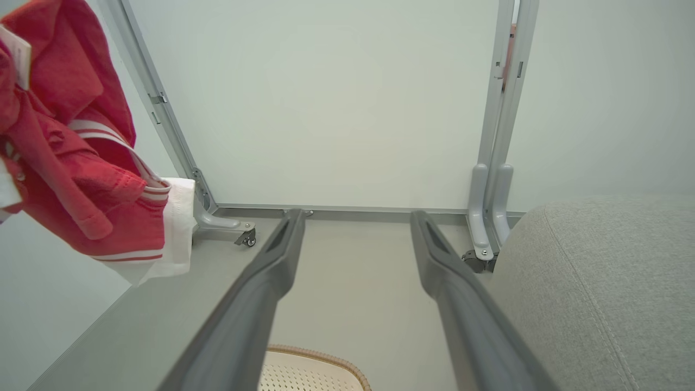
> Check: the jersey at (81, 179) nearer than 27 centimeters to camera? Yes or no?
Yes.
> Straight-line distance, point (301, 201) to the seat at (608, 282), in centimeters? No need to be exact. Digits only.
81
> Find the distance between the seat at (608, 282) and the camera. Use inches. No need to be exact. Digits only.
11
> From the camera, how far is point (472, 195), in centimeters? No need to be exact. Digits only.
79
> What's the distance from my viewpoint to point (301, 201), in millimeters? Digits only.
956
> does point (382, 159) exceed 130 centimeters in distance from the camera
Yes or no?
No.
